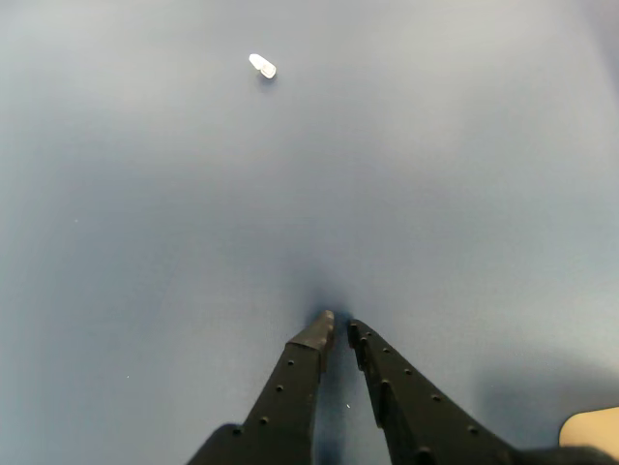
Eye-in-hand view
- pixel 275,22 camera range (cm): 12.1
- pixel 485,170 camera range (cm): 11.6
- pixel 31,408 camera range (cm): 12.7
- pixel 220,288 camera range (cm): 12.2
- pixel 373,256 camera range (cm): 12.0
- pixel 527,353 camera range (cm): 11.7
